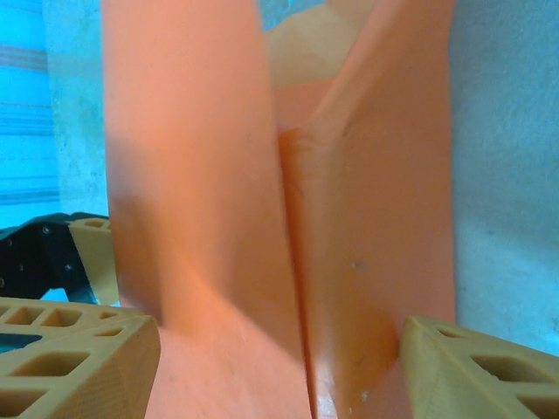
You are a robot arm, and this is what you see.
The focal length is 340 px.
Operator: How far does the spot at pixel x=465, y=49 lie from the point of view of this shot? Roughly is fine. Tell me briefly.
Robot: It's about 12 centimetres away.
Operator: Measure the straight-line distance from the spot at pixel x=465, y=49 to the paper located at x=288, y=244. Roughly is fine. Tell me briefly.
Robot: Just about 9 centimetres.
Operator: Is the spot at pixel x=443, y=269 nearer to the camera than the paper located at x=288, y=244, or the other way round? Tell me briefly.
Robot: The paper located at x=288, y=244, I think.
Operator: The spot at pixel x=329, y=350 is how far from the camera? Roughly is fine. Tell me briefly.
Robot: Looks like 9 centimetres.
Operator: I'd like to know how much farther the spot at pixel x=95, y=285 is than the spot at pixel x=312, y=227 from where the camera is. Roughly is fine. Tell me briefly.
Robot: 13 centimetres more distance.
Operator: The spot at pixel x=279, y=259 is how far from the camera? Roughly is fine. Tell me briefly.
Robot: 9 centimetres.
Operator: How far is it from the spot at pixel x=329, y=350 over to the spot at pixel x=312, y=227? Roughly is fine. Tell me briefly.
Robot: They're about 3 centimetres apart.
